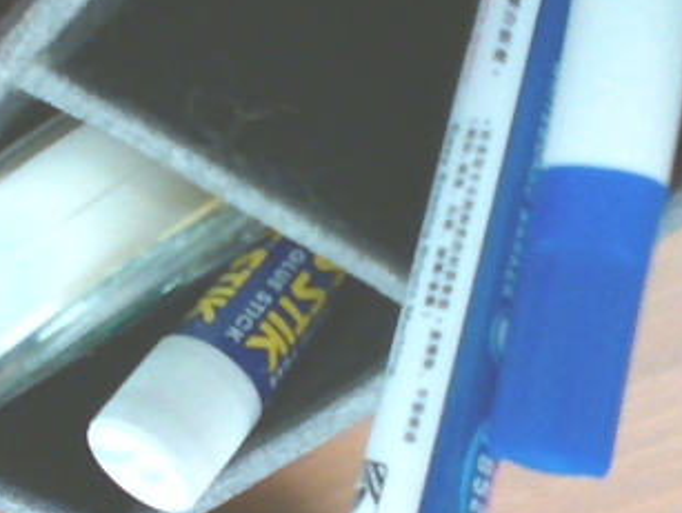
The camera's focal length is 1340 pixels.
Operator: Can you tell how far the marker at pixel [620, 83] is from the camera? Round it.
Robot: 0.15m
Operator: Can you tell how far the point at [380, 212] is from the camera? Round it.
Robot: 0.18m
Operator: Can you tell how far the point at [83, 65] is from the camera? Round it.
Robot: 0.15m
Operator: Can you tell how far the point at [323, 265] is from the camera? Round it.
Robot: 0.22m
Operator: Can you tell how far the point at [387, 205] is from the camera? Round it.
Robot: 0.18m
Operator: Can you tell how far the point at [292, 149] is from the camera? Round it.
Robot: 0.17m
